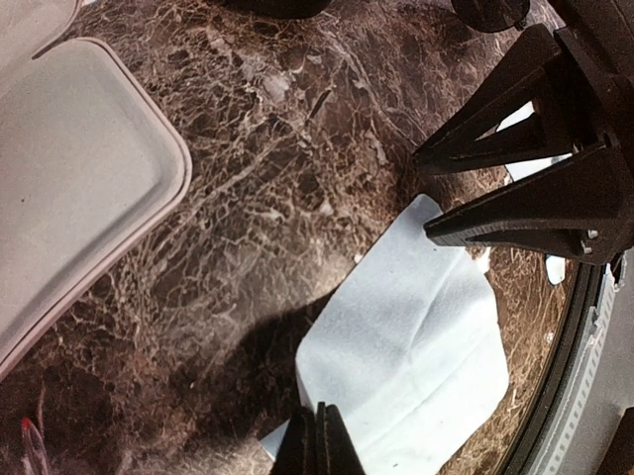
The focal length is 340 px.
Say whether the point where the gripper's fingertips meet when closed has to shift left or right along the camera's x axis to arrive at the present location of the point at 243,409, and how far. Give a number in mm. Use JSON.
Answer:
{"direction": "left", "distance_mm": 25}

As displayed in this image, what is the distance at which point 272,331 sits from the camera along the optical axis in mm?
114

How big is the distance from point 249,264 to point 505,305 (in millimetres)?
148

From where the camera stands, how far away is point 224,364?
106mm

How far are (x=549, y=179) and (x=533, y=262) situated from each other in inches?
5.22

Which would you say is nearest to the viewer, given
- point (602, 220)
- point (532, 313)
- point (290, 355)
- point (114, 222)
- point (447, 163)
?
point (602, 220)

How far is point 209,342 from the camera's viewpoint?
105mm

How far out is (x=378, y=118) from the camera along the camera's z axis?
0.142 m

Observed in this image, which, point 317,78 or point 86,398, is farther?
point 317,78

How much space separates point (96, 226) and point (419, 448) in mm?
165

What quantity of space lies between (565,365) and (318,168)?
25.4cm

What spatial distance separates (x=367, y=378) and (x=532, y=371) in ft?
0.485

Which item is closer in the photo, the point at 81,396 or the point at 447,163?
the point at 81,396

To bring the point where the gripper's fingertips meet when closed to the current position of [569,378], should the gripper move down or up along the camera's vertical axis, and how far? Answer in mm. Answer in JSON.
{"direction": "down", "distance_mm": 62}

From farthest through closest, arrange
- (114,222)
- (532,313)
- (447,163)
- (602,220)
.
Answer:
(532,313)
(447,163)
(114,222)
(602,220)

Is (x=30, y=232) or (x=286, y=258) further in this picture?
(x=286, y=258)

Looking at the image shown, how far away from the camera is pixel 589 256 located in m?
0.100

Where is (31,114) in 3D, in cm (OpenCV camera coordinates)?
(-9.1, -4.1, 8.1)

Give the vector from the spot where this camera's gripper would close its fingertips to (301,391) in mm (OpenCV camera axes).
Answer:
(-5, -1, 17)

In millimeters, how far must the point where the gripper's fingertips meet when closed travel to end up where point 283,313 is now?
39

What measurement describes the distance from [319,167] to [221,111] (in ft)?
0.139

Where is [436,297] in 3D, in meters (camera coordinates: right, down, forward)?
(0.057, 0.026, 0.142)

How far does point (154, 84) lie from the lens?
0.103m

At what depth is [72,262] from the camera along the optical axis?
0.086 meters

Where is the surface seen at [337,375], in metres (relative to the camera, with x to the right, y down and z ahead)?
(0.011, 0.050, 0.117)

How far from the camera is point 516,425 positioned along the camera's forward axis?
17.5cm

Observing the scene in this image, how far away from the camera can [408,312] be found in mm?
134
